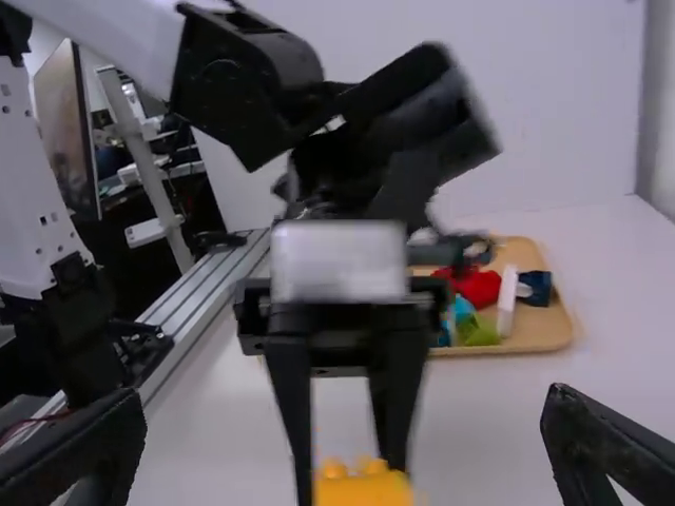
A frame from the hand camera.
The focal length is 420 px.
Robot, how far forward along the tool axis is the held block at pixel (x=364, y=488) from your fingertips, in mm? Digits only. 20
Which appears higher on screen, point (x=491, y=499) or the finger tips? The finger tips.
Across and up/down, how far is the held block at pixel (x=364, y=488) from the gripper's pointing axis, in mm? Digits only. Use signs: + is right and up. [8, -57]
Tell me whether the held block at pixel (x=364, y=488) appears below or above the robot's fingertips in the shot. Below.
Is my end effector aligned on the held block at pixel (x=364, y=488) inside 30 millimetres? No.
